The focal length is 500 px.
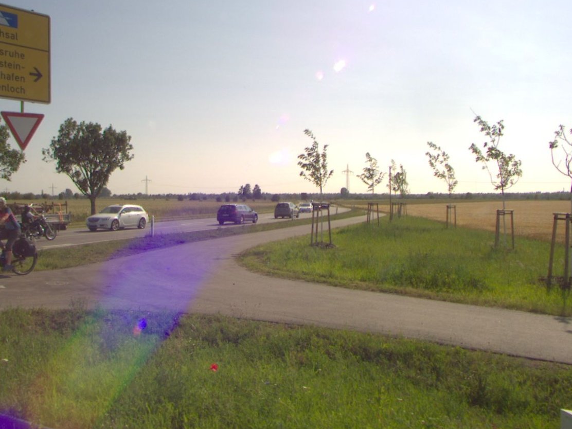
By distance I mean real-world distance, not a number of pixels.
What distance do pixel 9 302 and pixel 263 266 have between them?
27.7ft

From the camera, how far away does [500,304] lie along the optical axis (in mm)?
10530

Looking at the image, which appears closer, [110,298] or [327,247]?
[110,298]

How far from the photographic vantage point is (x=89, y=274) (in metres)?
11.5

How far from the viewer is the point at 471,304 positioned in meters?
10.6

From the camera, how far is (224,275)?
1263 centimetres

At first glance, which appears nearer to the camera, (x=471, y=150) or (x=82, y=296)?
(x=82, y=296)

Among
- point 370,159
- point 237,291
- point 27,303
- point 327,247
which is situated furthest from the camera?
point 370,159

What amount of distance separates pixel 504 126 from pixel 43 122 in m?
19.7

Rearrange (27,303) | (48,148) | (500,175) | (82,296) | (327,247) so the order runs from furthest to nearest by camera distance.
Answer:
(48,148)
(500,175)
(327,247)
(82,296)
(27,303)

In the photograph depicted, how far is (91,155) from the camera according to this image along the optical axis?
1786 inches

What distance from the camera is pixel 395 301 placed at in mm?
10322

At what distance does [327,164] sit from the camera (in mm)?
21927

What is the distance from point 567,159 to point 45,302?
43.3ft

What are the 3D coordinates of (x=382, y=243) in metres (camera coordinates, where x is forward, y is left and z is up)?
(26.01, -4.66, -1.35)

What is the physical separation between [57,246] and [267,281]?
9503 mm

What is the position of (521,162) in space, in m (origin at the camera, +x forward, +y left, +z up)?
(23.73, -10.02, 2.15)

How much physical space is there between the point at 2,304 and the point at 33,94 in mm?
4191

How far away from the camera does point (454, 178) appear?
126 feet

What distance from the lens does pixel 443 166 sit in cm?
3893

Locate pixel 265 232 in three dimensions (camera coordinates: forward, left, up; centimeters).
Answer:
(3072, 130, -102)

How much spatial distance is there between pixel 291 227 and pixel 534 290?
23.4 meters

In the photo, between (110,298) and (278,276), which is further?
(278,276)
